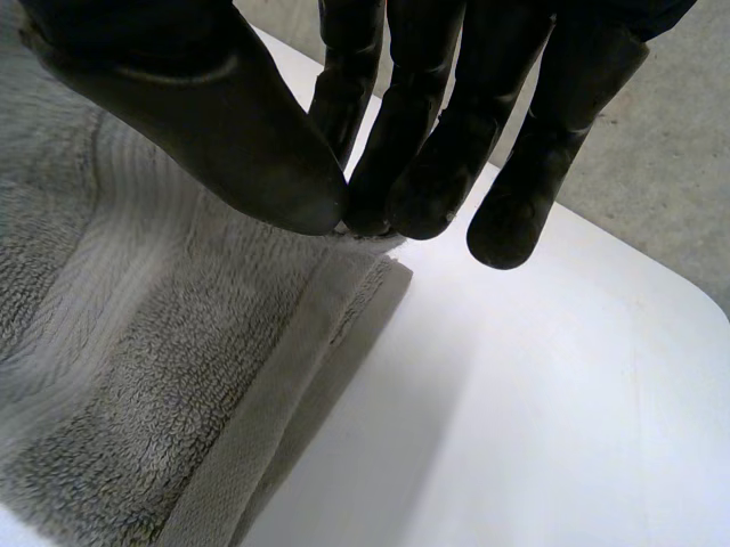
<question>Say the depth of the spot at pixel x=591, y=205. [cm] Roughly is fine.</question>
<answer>It's about 56 centimeters away.</answer>
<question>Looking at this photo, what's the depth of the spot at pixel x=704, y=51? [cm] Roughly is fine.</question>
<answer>Maybe 46 centimeters.</answer>
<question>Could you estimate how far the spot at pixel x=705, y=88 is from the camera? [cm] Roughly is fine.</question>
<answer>That's 47 centimeters.</answer>
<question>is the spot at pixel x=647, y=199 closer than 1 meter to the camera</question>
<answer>Yep.</answer>
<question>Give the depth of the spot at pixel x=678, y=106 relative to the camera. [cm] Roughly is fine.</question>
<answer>Somewhere near 48 centimeters.</answer>
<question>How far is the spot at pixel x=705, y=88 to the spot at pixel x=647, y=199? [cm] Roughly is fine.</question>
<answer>Roughly 13 centimeters in a straight line.</answer>
